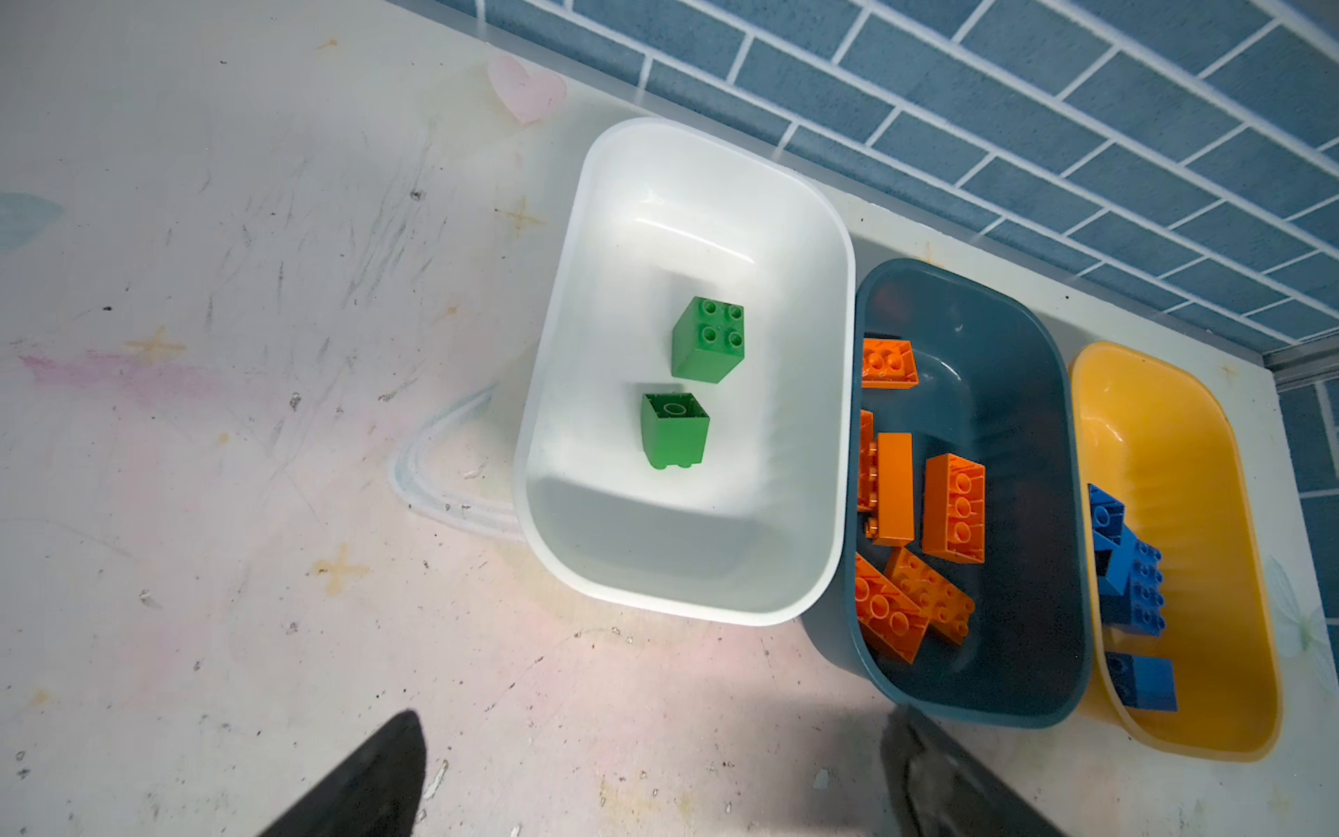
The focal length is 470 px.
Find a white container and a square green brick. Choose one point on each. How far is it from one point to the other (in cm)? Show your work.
White container: pixel (713, 538), depth ≈ 28.6 cm
Square green brick: pixel (708, 329), depth ≈ 26.7 cm
Offset in the image plane ≈ 11.4 cm
Depth offset = 28.6 - 26.7 = 1.9 cm
Total distance = √(offset in the image plane² + depth offset²) = √(11.4² + 1.9²) = 11.6 cm
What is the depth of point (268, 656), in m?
0.22
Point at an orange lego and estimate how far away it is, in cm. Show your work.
Location: (932, 591)
Opposite edges: (890, 565), (968, 625)
Size in pixels = √((968 - 890)² + (625 - 565)²) = 98 px
Physical size ≈ 6.5 cm
Distance from the camera = focal length × physical size / size in pixels = 470 × 6.5 / 98 = 31.2 cm
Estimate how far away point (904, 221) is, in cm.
39.5
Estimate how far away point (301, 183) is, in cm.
26.9
